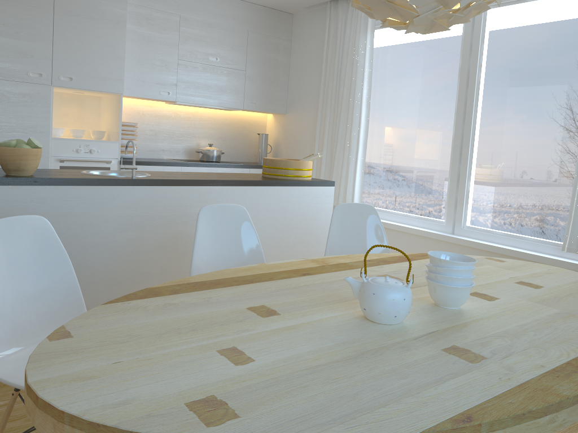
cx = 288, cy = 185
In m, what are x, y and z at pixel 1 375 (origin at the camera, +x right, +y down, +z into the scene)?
(-0.83, 0.55, 1.44)

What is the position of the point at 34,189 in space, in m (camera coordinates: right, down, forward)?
(-1.26, 0.02, 2.48)

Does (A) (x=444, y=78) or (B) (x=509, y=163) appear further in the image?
(A) (x=444, y=78)

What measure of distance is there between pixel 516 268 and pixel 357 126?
2.88 m

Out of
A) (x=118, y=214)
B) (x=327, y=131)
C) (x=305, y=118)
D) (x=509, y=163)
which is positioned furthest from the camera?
(x=305, y=118)

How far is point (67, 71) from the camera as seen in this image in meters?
4.18

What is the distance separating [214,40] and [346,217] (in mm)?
3159

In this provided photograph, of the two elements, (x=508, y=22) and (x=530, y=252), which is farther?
(x=508, y=22)

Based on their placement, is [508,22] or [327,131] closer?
[508,22]

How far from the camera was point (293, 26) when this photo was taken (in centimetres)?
577

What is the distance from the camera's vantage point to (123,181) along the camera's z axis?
275 cm

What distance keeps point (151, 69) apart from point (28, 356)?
3.67 meters

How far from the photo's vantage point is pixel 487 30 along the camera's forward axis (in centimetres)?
397

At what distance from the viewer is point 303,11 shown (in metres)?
5.63

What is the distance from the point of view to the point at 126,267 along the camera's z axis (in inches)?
111

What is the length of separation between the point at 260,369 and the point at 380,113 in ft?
13.3

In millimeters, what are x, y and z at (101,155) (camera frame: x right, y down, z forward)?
(-1666, -265, 4449)

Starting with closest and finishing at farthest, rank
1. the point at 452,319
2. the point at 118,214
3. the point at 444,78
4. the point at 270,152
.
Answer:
the point at 452,319 < the point at 118,214 < the point at 444,78 < the point at 270,152

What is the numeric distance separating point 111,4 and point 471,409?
4368mm

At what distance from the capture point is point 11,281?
63.9 inches

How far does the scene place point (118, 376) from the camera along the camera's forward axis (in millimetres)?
979

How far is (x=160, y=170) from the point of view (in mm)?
4781

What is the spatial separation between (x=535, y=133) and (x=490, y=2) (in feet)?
7.94
